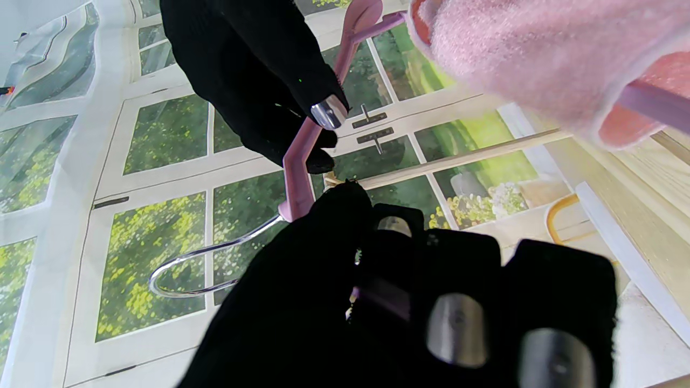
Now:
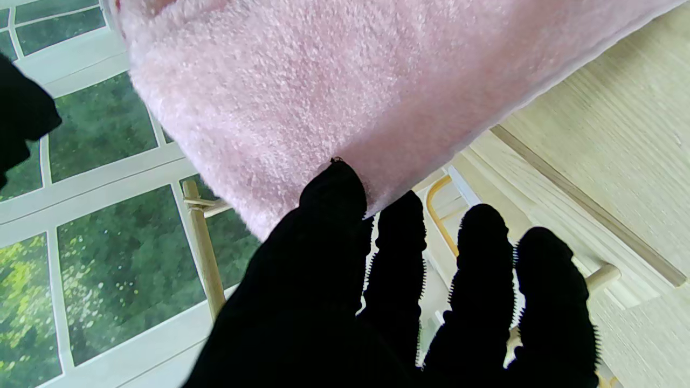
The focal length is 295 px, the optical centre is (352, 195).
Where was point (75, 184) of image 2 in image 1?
[230, 155]
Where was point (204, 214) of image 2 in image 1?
hidden
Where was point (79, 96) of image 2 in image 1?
hidden
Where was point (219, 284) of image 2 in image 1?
hidden
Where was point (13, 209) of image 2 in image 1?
[185, 169]
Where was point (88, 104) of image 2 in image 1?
hidden
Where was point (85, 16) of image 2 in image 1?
hidden
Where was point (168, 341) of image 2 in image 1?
hidden
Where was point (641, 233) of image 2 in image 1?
out of view
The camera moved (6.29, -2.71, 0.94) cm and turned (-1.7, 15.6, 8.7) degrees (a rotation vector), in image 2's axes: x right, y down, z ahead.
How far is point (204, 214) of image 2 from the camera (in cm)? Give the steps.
In image 1: hidden, so can't triangulate
Depth ≈ 36.1 cm
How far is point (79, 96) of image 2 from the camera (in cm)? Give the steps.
In image 1: hidden, so can't triangulate
Depth ≈ 57.1 cm
